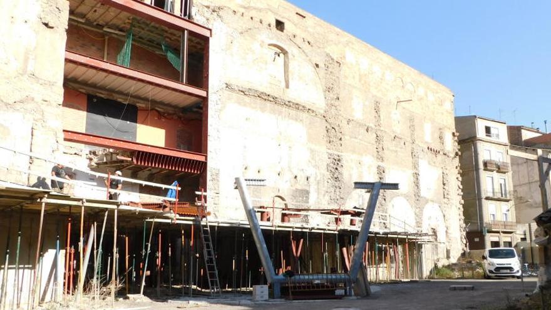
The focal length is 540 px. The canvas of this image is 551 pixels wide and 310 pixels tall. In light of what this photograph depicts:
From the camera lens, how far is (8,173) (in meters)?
14.6

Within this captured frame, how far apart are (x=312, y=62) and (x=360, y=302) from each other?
48.8 ft

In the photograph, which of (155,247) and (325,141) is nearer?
(155,247)

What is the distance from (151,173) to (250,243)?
481 centimetres

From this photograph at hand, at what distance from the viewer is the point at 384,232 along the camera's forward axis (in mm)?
23109

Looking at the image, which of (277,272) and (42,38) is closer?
(42,38)

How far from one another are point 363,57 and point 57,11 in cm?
1791

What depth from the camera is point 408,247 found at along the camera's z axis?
92.6 feet

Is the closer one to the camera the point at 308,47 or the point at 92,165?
the point at 92,165

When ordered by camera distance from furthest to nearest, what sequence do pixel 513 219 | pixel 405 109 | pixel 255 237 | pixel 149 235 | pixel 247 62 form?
pixel 513 219
pixel 405 109
pixel 247 62
pixel 149 235
pixel 255 237

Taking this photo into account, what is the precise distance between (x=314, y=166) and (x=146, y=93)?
339 inches

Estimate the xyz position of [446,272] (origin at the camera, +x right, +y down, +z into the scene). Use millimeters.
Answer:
(10041, 6902, 31781)

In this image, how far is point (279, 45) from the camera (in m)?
25.1

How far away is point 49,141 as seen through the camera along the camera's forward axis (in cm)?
1588

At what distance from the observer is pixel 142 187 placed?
2069 centimetres

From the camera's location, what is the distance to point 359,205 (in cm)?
2798

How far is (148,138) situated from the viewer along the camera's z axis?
71.5 ft

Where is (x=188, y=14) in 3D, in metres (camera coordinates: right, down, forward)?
(-3.50, -5.65, 21.75)

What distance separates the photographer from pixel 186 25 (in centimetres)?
2105

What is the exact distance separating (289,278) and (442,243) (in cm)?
1915

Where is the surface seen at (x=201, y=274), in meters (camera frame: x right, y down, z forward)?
(-2.50, 4.03, 18.25)

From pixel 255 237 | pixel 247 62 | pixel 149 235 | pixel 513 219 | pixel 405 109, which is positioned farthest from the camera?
pixel 513 219

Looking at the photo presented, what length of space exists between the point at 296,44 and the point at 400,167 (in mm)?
10403
